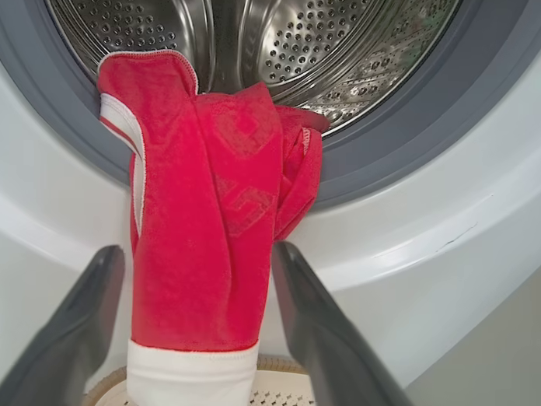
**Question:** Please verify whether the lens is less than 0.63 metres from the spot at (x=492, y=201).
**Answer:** yes

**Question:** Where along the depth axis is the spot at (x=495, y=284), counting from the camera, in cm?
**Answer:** 33 centimetres

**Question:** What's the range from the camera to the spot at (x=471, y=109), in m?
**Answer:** 0.26 metres

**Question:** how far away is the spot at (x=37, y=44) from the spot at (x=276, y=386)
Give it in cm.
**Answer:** 37 centimetres

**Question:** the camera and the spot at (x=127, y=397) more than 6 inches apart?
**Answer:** yes

